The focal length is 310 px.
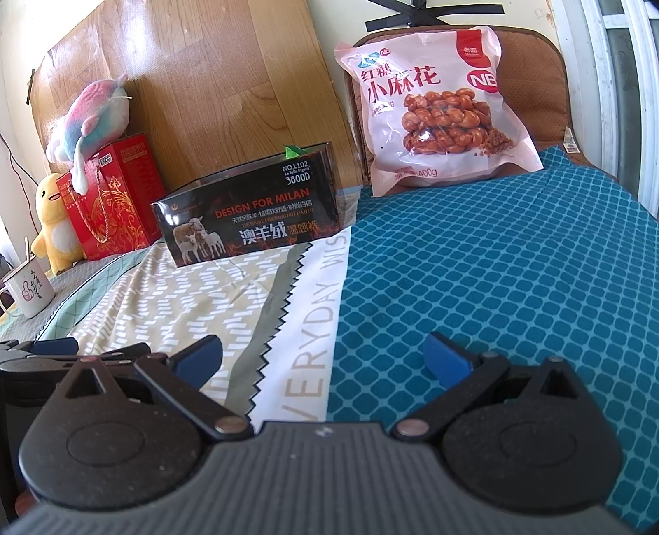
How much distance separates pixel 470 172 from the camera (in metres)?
0.298

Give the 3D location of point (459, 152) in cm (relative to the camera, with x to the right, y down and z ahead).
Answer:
(14.9, -12.5, 29.7)

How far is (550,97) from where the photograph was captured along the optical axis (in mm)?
339

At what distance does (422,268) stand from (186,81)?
19.01 inches

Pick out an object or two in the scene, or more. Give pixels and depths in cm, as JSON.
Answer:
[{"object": "pink snack bag", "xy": [433, 111], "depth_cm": 29.8}]

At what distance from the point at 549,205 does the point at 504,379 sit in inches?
9.20

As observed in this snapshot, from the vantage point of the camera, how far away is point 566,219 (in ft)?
0.654

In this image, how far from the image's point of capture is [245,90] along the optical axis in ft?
1.362

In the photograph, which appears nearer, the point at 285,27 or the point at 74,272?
the point at 285,27

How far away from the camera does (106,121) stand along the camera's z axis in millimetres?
374

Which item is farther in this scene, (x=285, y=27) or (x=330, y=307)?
(x=285, y=27)

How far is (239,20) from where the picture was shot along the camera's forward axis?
1.149 ft

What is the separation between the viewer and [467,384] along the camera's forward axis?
0.230 feet

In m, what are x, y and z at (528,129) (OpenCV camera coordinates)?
(0.323, -0.215, 0.369)

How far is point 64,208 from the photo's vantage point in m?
0.462

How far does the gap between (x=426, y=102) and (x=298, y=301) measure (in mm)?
264

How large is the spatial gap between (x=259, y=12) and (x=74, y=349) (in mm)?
501

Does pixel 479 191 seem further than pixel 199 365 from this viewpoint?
Yes
